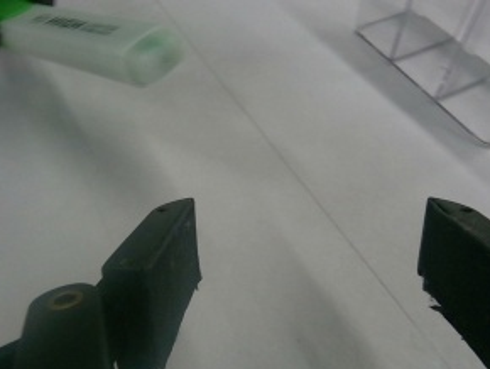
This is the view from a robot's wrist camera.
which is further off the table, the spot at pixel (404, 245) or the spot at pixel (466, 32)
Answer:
the spot at pixel (466, 32)
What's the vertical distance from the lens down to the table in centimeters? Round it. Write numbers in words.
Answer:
fifteen centimetres
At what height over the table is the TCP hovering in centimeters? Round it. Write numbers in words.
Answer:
five centimetres
